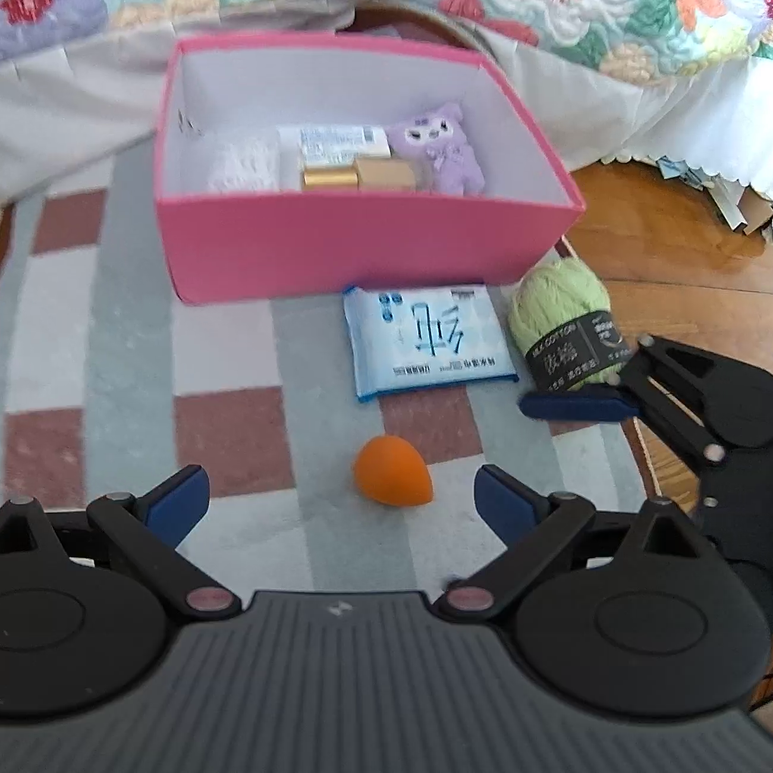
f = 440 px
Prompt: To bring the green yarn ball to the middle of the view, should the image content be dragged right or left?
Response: Left.

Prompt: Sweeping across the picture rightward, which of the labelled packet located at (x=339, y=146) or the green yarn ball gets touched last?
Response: The green yarn ball.

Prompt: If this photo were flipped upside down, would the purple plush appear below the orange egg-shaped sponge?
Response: Yes.

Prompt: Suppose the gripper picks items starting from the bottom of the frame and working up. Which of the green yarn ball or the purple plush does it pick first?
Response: The green yarn ball.

